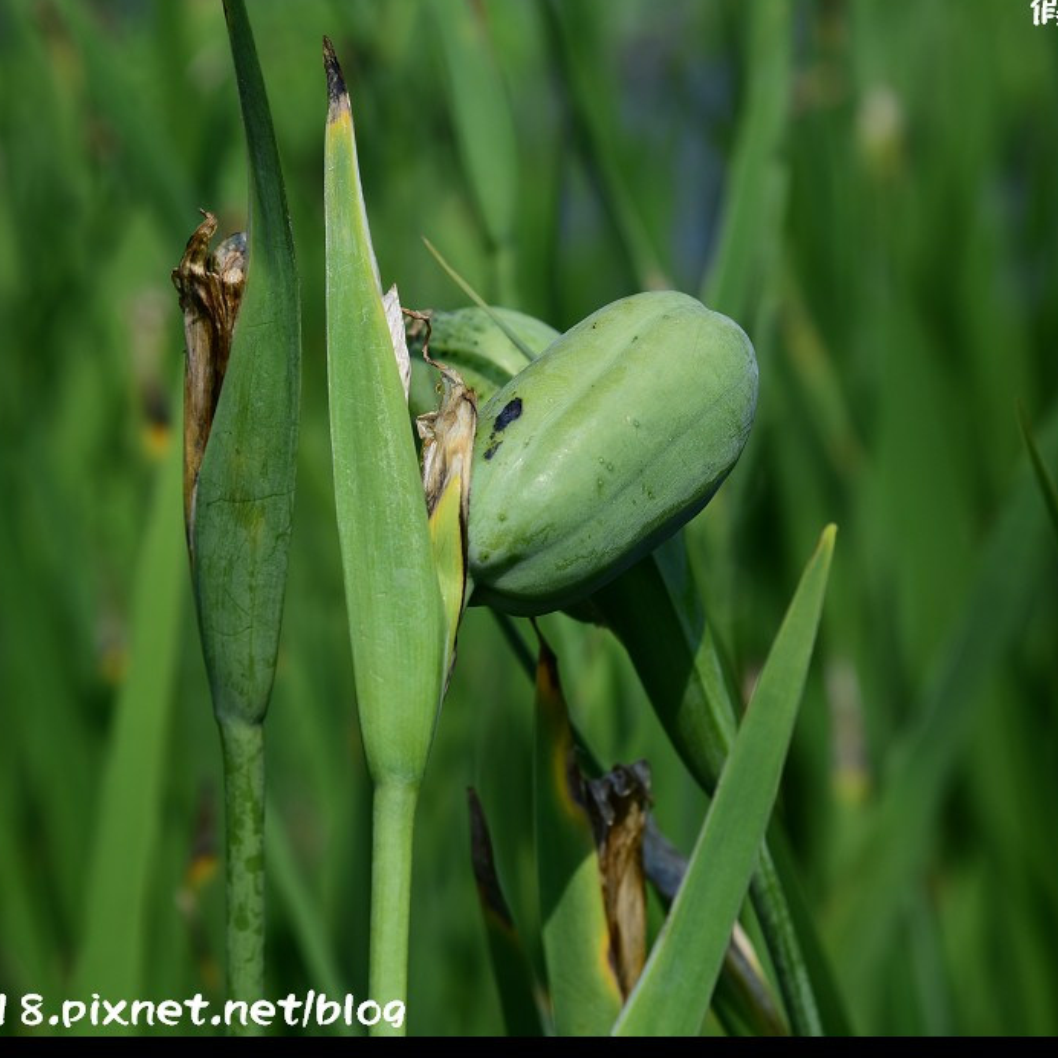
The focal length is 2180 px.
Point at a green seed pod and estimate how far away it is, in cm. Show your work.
Position in the image: (604, 450)
Endpoints: (476, 600), (720, 315)
Span in the image = sqrt((720 - 476)**2 + (600 - 315)**2) = 375 px
Real span ~ 5.5 cm
Distance from the camera = focal length * real span / span in the image = 2180 * 5.5 / 375 = 32.0 cm
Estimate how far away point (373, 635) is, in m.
0.312
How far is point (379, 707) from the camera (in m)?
0.313
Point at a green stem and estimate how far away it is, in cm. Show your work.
Position in the image: (245, 860)
Endpoints: (237, 719), (245, 1032)
Span in the image = sqrt((245 - 237)**2 + (1032 - 719)**2) = 313 px
Real span ~ 4.6 cm
Distance from the camera = focal length * real span / span in the image = 2180 * 4.6 / 313 = 32.0 cm
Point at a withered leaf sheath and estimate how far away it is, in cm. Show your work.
Position in the image: (205, 338)
Endpoints: (190, 548), (214, 219)
Span in the image = sqrt((214 - 190)**2 + (548 - 219)**2) = 330 px
Real span ~ 4.9 cm
Distance from the camera = focal length * real span / span in the image = 2180 * 4.9 / 330 = 32.4 cm
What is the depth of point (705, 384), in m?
0.324
